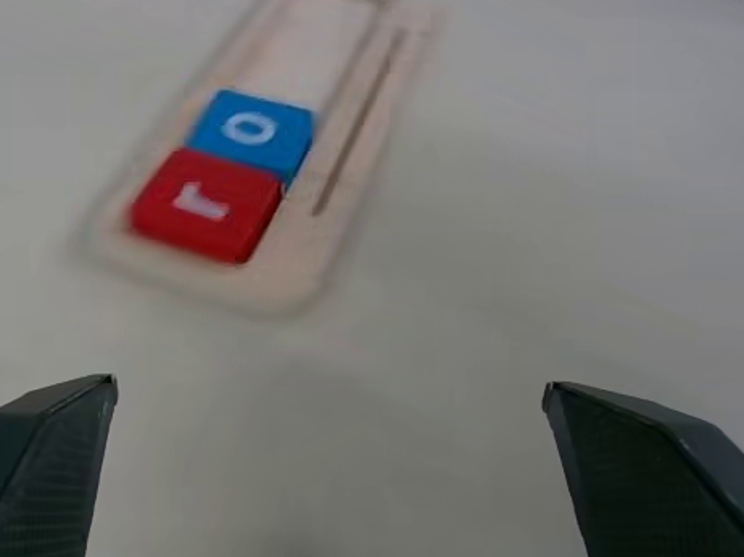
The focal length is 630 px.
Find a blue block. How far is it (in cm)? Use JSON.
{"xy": [252, 131], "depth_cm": 19.6}
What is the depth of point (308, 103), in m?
0.216
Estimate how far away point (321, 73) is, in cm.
22.8
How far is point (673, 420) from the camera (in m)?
0.072
